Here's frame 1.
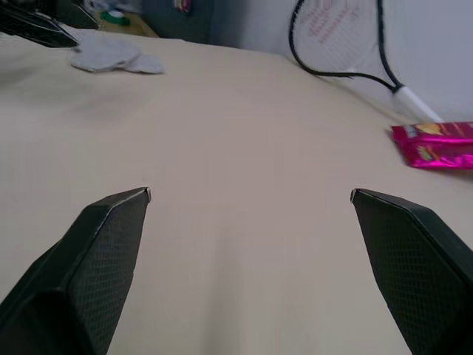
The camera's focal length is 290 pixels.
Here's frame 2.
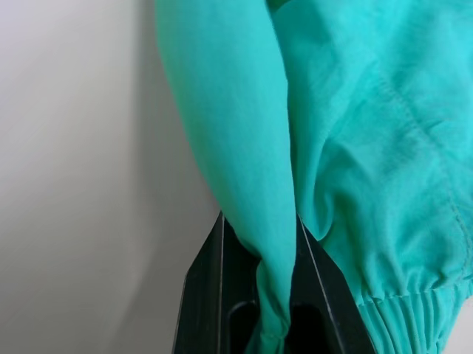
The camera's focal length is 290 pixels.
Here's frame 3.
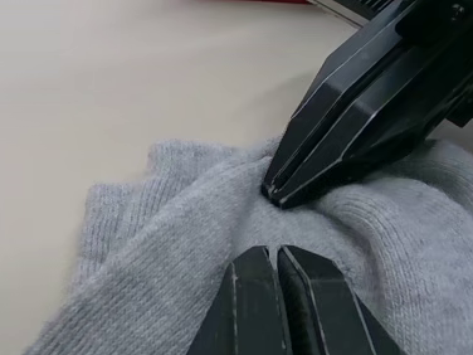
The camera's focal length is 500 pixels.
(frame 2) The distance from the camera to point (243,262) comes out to 6.2cm.
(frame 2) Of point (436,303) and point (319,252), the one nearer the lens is point (319,252).
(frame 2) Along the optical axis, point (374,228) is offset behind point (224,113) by 3.1cm.
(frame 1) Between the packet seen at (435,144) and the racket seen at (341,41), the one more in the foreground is the packet.
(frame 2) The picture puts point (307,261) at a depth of 6.3cm.
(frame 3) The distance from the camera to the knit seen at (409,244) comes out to 10.2cm.
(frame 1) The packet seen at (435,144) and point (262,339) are 44.9cm apart.
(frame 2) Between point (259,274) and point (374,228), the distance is 5.2cm.
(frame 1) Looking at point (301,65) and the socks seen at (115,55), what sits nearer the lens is the socks seen at (115,55).
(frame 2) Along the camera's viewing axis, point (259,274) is 6.1cm out.
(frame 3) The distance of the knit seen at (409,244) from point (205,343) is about 5.4cm.
